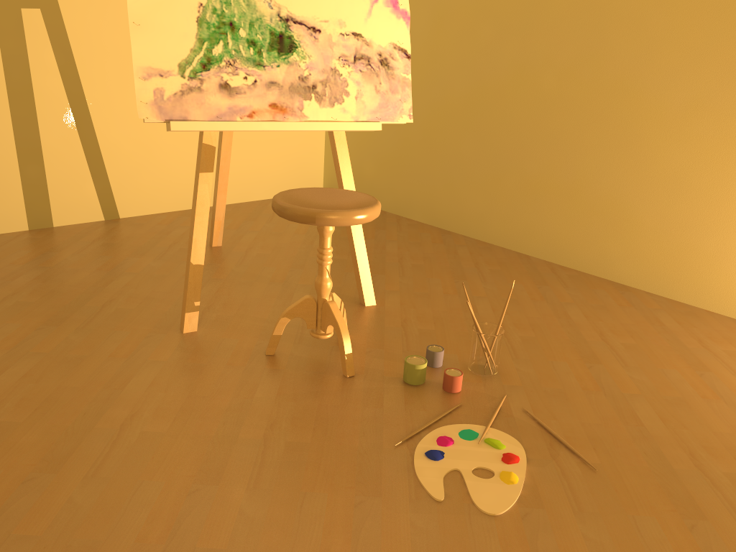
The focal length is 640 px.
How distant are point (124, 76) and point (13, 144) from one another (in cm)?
68

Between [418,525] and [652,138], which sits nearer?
[418,525]

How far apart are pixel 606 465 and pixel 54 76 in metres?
3.09

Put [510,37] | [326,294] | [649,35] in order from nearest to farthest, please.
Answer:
[326,294]
[649,35]
[510,37]

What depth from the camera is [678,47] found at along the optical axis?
273 centimetres

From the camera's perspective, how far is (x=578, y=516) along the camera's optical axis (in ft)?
4.92

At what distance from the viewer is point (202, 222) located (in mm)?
2269

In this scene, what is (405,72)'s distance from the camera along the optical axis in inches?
98.9

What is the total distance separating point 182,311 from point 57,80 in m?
1.70

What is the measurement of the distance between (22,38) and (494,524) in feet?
10.1

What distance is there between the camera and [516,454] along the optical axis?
1.71m

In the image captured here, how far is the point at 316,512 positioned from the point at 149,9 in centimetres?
162

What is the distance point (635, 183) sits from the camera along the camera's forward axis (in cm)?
298

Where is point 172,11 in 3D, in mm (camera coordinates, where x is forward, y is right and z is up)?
(2077, -638, 863)

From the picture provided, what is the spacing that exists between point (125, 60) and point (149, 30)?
156 centimetres

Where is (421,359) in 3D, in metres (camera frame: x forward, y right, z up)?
(2.07, 0.17, -0.27)

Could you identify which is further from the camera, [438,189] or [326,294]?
[438,189]

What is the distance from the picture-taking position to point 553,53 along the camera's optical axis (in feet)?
10.3

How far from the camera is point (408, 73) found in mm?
2517

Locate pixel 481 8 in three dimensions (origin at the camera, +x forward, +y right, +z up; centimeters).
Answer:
(340, 61, 142)

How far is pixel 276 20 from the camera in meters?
2.24

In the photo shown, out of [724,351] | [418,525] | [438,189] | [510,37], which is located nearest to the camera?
[418,525]

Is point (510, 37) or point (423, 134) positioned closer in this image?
point (510, 37)
